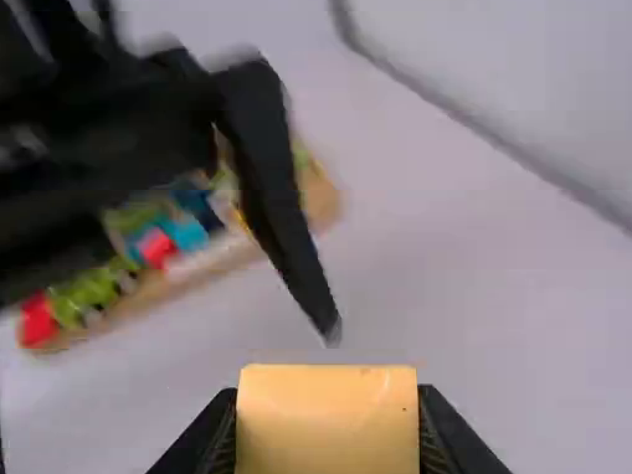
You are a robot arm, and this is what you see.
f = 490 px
* **the surface at x=199, y=223 camera distance (inches):** 20.9
* **depth at the yellow block at x=325, y=441 (inches):** 3.2
* **the surface at x=325, y=432 camera distance (inches):** 3.2
* **the surface at x=348, y=374 z-depth (inches):** 3.5
* **3D distance between the surface at x=348, y=374 and the yellow block at x=325, y=441 (inches):** 0.5
